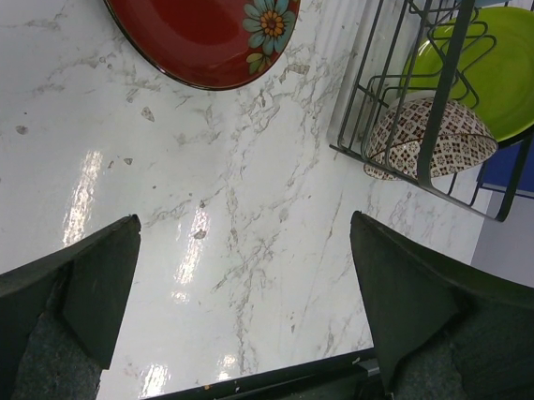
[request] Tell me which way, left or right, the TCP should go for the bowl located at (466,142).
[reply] right
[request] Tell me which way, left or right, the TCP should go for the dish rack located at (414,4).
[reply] right
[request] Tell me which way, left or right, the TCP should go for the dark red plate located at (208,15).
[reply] left
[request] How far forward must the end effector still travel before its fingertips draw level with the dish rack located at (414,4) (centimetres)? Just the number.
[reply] 32.8
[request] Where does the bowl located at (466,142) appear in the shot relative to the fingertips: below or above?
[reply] above
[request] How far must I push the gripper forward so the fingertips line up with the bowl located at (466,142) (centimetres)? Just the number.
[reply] 14.1
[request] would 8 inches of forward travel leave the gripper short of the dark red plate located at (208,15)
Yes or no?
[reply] no
